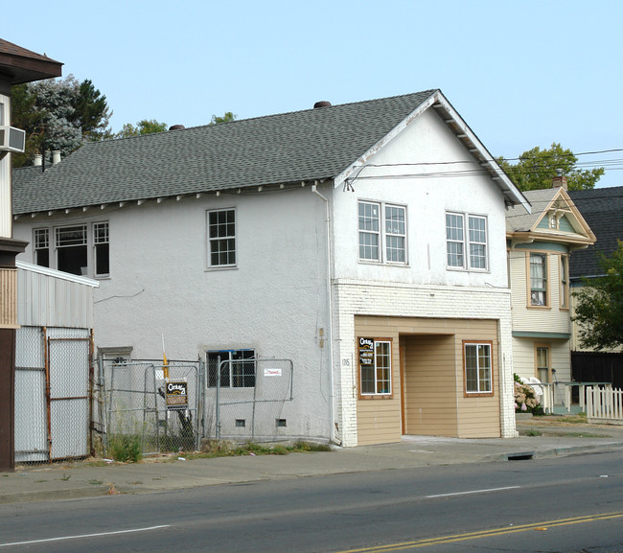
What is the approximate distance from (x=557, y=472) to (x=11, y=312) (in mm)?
9958

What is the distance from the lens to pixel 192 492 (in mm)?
15758

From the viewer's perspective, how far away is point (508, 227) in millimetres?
35031

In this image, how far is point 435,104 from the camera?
86.6 ft

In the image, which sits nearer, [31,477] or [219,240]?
[31,477]

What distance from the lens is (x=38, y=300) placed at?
63.5ft

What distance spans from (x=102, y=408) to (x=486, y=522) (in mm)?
11113

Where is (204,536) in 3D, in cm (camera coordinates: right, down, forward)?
(-111, 271, 1067)

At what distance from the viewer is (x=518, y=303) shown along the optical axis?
35031 millimetres

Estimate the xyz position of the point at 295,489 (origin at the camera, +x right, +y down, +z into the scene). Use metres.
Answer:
(-0.24, 3.29, 15.81)

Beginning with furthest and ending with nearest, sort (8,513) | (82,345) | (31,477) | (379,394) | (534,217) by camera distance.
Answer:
1. (534,217)
2. (379,394)
3. (82,345)
4. (31,477)
5. (8,513)

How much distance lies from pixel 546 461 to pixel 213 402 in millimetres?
8228

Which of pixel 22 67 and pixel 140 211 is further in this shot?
pixel 140 211

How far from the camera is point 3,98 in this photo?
1845cm

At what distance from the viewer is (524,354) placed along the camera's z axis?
35594 mm

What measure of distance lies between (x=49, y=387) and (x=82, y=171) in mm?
11519

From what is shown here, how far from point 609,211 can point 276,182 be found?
26.7m

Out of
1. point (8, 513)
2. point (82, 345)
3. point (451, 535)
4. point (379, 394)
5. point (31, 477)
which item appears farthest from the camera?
point (379, 394)

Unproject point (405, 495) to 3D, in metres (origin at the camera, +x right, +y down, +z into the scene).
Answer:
(1.33, 3.08, 14.42)

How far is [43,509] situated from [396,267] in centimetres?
1313

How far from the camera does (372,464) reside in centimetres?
2016

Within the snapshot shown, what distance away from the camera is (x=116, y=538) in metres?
10.6

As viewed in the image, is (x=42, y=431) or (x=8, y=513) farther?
(x=42, y=431)
